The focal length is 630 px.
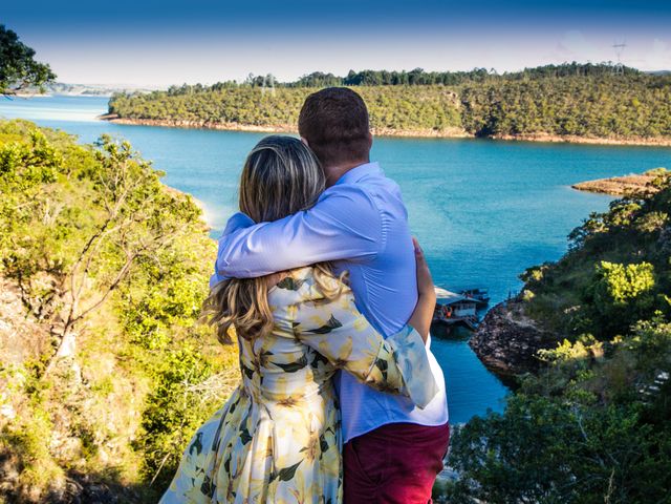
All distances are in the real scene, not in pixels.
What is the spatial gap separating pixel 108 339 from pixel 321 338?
8.50 meters

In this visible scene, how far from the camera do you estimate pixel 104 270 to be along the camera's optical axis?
9.05 meters

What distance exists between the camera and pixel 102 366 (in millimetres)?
8898

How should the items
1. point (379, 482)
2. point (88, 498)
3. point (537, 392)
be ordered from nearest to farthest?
point (379, 482), point (88, 498), point (537, 392)

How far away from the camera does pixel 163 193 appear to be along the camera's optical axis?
989 centimetres

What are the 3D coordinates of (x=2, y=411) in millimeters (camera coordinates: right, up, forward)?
(-3455, -1648, 6566)

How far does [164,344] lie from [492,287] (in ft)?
82.8

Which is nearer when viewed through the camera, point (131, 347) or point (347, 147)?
point (347, 147)

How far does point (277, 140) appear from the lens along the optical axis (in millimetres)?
1501

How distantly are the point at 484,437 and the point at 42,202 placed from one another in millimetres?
7381

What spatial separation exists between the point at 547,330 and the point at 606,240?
298 inches

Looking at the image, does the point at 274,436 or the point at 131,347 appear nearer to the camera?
the point at 274,436

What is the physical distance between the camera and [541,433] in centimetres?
837

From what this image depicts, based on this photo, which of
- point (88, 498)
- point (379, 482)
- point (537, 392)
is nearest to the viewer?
point (379, 482)

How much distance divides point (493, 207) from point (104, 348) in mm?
44623

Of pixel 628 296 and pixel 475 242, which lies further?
pixel 475 242

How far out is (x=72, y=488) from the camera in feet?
21.5

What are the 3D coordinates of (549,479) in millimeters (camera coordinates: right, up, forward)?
(2620, -2773, 7730)

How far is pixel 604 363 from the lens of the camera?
1684 centimetres

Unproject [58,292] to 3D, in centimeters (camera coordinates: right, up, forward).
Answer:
(-390, -57, 890)

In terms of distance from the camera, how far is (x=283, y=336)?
1.50m

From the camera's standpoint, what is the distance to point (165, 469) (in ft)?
28.2

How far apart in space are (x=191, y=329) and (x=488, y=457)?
16.3 feet
